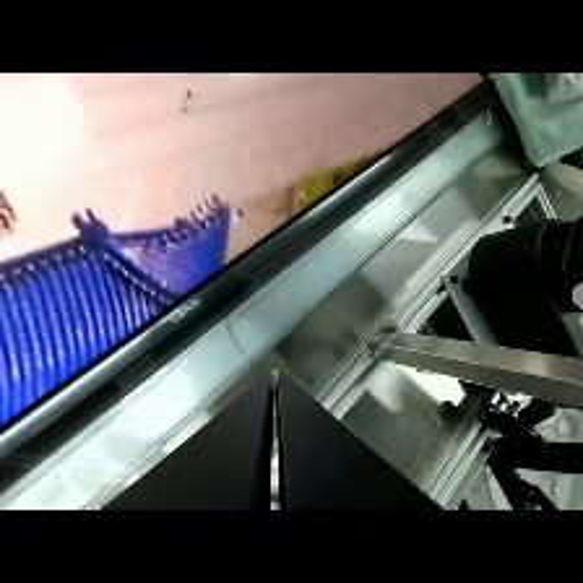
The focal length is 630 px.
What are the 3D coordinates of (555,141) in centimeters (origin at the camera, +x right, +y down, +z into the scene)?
(32.8, -18.5, 72.2)

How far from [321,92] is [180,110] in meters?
0.155

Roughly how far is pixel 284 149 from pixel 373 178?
0.365 feet

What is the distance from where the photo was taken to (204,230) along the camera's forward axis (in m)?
0.458

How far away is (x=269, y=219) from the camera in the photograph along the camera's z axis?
502 millimetres

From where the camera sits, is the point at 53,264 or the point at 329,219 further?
the point at 329,219

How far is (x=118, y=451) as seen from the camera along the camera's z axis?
1.230 feet

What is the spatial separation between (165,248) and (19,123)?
4.74 inches

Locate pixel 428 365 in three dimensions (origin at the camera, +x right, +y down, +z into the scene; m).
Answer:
(0.110, 0.045, 0.438)

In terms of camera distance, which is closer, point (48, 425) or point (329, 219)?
point (48, 425)

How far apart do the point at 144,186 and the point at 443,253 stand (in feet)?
1.028

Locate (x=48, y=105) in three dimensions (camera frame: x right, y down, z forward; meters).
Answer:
(-0.138, -0.121, 0.385)

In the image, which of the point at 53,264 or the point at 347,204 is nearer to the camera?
the point at 53,264

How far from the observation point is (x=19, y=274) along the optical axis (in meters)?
0.369

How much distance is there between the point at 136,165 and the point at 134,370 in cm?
13.8

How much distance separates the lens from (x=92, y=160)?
15.75 inches

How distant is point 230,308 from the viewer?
45.9 centimetres

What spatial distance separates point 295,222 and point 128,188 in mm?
154

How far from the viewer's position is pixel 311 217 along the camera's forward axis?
1.741 ft

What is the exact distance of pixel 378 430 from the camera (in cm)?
51.6

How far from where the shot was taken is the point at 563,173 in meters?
0.780
